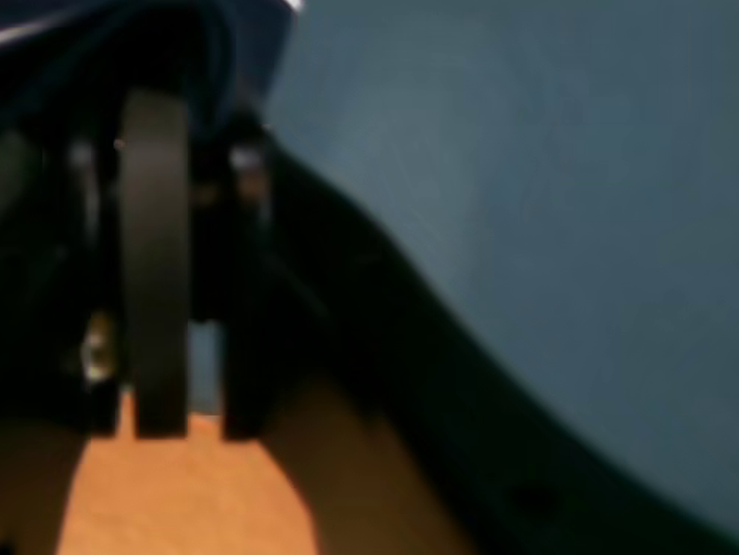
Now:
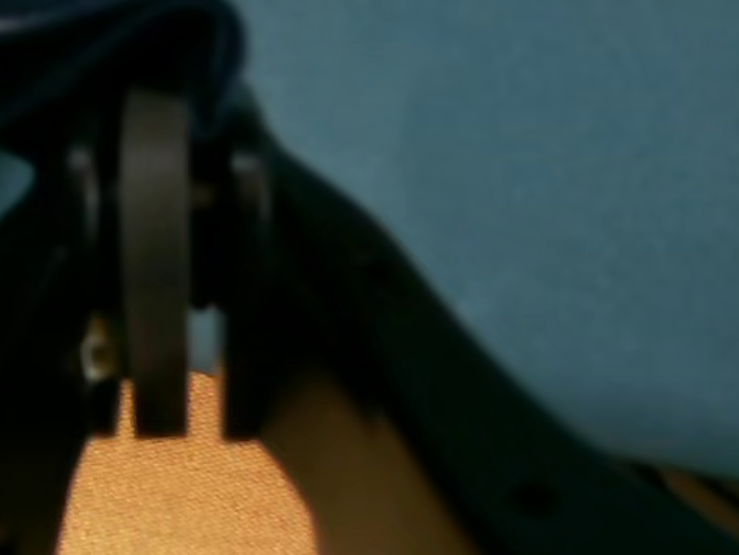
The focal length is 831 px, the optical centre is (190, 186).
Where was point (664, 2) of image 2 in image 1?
out of view
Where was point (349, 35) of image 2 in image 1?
[529, 149]
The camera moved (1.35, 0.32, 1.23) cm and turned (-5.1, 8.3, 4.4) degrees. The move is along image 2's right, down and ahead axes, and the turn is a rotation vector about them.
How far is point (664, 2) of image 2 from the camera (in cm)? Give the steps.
Match in image 1: out of view, so can't triangulate
Depth ≈ 20.6 cm
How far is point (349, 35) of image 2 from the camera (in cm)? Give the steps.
Match in image 1: (529, 149)
Lens distortion: small
With the camera's turn undone = (529, 149) rotated by (5.1, -8.3, -4.4) degrees = (392, 57)
Parallax in x = 392 - 349 = 43 px
Pixels from centre = 392 - 190 = 202 px
Depth = (focal length · move right - pixels from centre · move ahead) / parallax = (831 · 1.35 - 202 · 1.23) / 43 = (1121.85 - 248.46) / 43 = 873.39 / 43 = 20.3 cm
